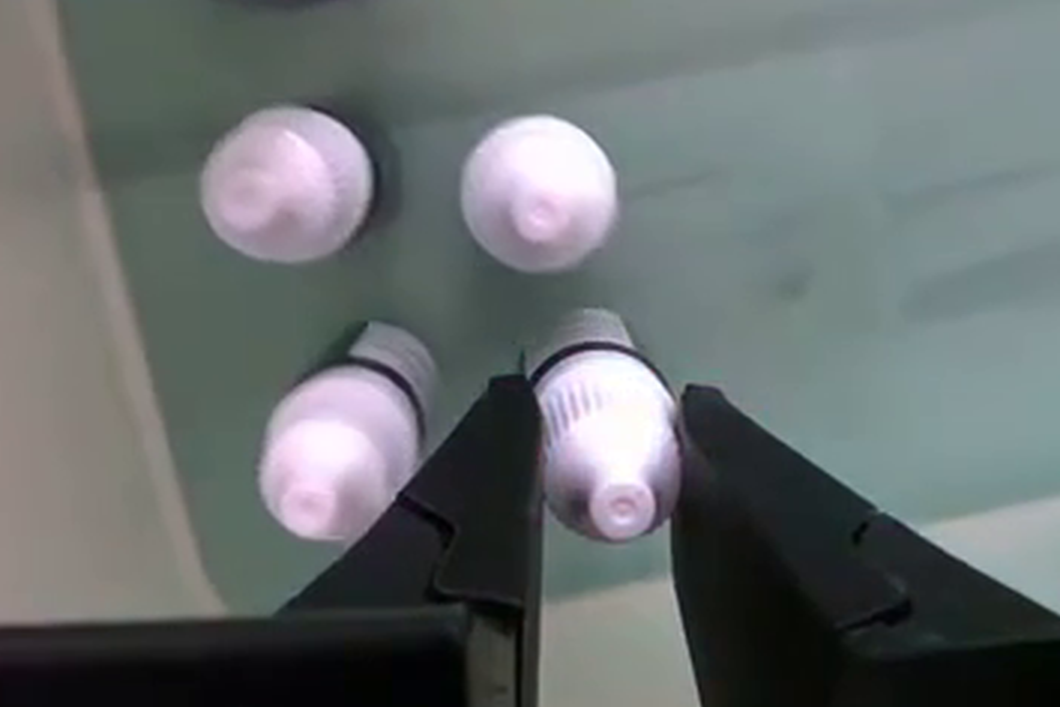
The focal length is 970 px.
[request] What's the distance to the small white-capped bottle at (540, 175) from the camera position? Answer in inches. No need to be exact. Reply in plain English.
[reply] Around 4 in.
